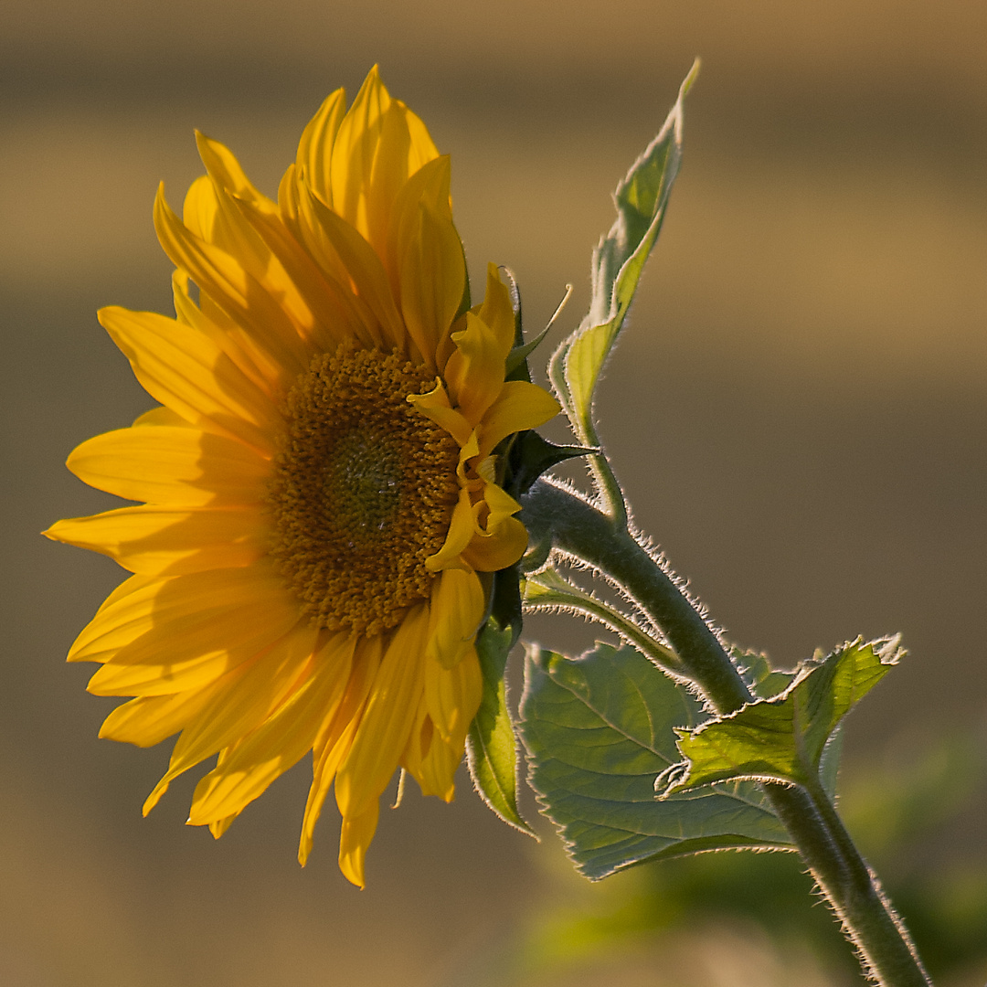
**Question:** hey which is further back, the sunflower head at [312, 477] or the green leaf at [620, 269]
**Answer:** The sunflower head.

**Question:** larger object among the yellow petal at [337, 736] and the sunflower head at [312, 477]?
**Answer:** The sunflower head.

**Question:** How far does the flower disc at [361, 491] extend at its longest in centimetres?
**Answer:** ~6.1 cm.

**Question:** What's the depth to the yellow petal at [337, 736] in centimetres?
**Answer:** ~36.5 cm.

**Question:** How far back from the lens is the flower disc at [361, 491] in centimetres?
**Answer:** ~39.2 cm.

